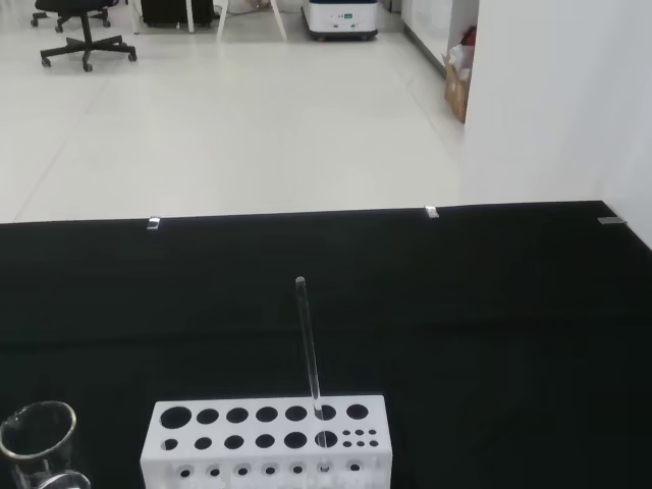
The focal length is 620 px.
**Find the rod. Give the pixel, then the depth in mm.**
[309, 343], 563 millimeters

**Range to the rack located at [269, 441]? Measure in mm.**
Approximately 588 millimeters

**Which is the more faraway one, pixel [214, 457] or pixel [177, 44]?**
Pixel [177, 44]

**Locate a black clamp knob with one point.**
Can't see any black clamp knob

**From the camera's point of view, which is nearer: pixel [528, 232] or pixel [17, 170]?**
Pixel [528, 232]

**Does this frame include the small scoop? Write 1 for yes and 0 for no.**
0

